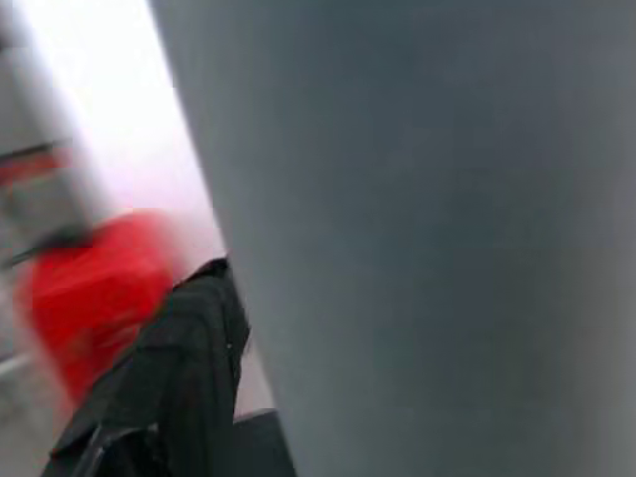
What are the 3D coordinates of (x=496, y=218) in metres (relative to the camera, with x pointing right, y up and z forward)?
(0.014, 0.002, 0.040)

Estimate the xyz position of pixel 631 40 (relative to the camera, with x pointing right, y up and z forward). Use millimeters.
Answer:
(23, 15, 36)

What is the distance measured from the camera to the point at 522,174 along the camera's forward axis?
3.9 centimetres

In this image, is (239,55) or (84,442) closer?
(239,55)

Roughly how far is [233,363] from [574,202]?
5.9 centimetres

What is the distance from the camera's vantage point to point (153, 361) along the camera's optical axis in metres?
0.067

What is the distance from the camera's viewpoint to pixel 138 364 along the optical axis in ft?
0.220

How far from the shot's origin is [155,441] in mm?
62

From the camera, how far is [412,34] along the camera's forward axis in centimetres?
3.5

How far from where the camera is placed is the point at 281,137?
0.132 feet

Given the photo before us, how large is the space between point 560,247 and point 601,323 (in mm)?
10

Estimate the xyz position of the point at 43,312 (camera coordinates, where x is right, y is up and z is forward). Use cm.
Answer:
(-43.5, -11.7, 81.1)

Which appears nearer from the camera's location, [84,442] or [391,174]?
[391,174]

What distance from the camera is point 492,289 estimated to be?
43mm

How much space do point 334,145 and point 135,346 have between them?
0.047 meters

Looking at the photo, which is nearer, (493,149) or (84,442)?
(493,149)

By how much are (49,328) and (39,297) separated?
59mm

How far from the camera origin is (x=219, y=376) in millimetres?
76

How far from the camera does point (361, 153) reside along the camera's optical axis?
0.039 metres
